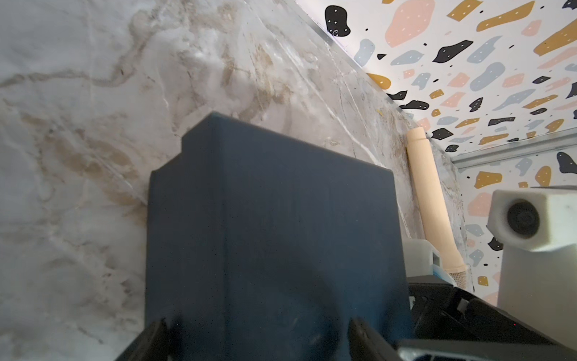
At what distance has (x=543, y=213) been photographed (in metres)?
0.15

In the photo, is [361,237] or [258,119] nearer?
[361,237]

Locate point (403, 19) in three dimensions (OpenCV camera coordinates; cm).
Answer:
(13.9, -18.5, 33.5)

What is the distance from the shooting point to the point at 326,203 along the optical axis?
0.11 m

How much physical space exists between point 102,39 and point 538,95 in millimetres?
643

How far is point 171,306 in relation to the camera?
8.9cm

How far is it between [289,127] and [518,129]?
61.5 centimetres

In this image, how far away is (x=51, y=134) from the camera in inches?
3.89

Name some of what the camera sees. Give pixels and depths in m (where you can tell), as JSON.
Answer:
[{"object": "cardboard tube", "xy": [429, 201], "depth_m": 0.394}, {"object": "box", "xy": [275, 231]}]

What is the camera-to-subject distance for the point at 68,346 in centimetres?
8.9

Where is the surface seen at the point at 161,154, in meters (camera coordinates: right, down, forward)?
(-0.073, -0.014, 0.133)

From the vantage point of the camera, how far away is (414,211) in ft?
1.34

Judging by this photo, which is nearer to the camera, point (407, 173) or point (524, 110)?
point (407, 173)

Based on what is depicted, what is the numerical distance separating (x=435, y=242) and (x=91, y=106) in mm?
431

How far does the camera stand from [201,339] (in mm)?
71

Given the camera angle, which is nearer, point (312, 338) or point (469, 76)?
point (312, 338)

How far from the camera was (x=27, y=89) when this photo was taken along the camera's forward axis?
96 mm

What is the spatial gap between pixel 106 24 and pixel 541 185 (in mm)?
833
